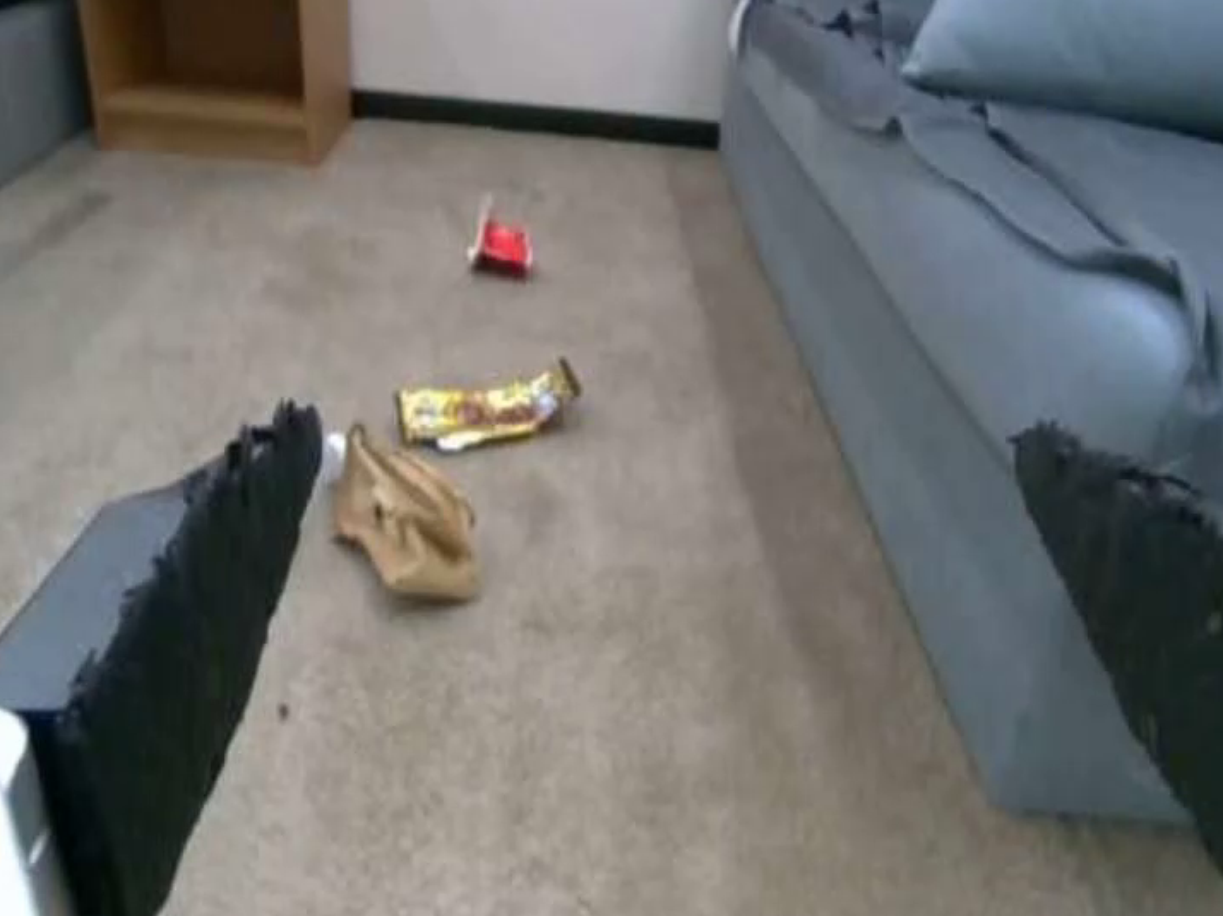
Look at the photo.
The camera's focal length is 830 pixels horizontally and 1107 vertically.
Please tell me the depth of the bag as seen from the camera. Round it. Say it as you would aloud.
seventy-two centimetres
Length of the bag (longest side)? Round it. Say it as you would aloud.
sixteen centimetres
